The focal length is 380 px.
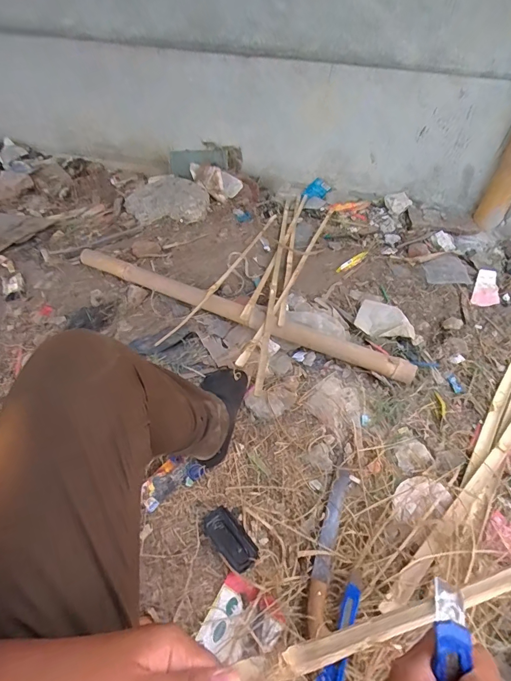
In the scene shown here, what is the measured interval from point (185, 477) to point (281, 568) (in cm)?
23.5

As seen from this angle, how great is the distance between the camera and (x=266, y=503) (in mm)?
724

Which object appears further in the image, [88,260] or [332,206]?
[332,206]

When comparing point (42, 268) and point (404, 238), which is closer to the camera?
point (42, 268)

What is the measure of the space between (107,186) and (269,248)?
73.3cm

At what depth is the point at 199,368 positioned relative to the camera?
91.8 centimetres

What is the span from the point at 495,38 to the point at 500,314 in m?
0.708

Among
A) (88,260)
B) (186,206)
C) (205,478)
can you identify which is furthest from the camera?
(186,206)

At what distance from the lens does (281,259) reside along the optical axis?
116.4 cm

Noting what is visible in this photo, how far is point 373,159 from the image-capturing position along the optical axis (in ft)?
4.292

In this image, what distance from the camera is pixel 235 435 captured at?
0.810 meters

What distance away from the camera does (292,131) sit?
1.341 m

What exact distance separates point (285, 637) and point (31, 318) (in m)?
0.929

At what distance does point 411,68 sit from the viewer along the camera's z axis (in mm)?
1097

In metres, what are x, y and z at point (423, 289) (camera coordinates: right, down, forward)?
(0.486, -0.147, 1.112)

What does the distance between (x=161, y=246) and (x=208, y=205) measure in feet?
0.763

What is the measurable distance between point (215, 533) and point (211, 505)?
5.1 cm

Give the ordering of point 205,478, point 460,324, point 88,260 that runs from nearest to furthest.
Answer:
point 205,478
point 460,324
point 88,260

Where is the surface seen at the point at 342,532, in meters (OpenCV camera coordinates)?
(0.157, 0.346, 0.691)

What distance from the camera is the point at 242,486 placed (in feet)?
2.448

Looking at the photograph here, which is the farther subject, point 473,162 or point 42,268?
point 473,162

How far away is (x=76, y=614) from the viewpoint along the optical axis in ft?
1.058

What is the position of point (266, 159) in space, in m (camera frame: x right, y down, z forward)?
(0.040, -0.659, 1.401)
